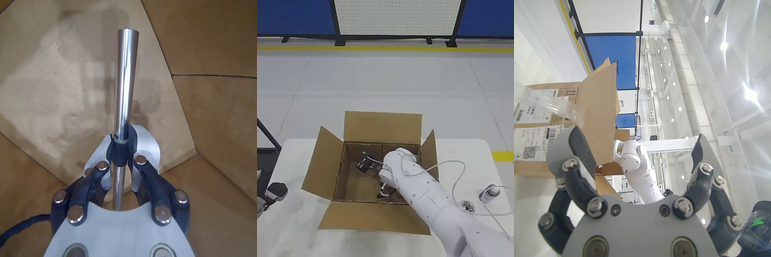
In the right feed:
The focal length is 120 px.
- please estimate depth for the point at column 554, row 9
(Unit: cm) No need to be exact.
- 128cm
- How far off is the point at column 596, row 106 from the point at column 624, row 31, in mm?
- 2405mm
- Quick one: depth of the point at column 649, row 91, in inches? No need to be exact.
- 282in
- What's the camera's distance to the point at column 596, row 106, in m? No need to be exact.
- 0.25m
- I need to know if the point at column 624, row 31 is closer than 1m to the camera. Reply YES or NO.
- NO
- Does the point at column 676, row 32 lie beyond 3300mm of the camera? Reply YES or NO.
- YES
